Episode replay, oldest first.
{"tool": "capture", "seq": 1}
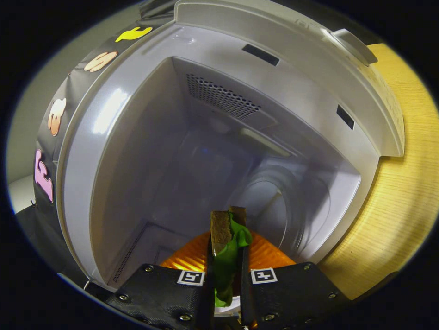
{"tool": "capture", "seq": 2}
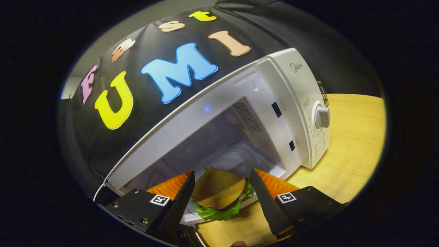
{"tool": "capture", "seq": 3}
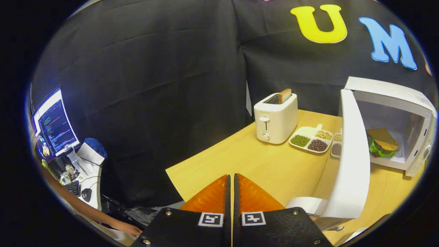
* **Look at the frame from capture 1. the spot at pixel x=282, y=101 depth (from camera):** 3.3 inches.
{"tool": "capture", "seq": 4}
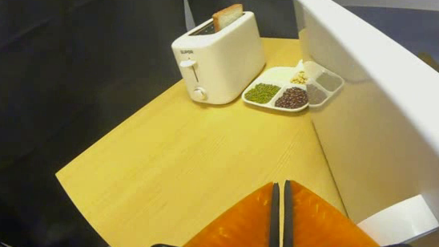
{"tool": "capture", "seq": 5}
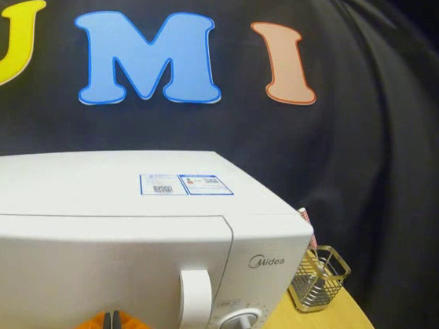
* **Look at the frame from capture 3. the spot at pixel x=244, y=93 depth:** 37.7 inches.
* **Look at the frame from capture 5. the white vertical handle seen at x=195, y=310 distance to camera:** 5.4 inches.
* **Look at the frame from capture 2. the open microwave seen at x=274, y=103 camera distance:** 5.2 inches.
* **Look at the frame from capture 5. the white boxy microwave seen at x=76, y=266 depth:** 5.1 inches.
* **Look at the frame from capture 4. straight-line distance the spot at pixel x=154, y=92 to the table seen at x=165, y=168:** 23.4 inches.
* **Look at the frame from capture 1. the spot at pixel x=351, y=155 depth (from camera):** 3.7 inches.
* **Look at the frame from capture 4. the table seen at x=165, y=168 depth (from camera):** 17.5 inches.
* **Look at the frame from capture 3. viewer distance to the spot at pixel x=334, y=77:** 19.5 inches.
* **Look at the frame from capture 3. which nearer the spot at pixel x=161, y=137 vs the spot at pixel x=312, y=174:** The spot at pixel x=312, y=174.
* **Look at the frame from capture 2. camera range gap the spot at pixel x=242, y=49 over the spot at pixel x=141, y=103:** 2.8 inches.
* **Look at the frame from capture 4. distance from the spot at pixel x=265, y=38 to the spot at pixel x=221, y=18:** 14.4 inches.
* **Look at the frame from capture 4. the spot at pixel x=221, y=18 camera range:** 19.0 inches.
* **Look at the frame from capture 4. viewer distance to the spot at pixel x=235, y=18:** 20.1 inches.
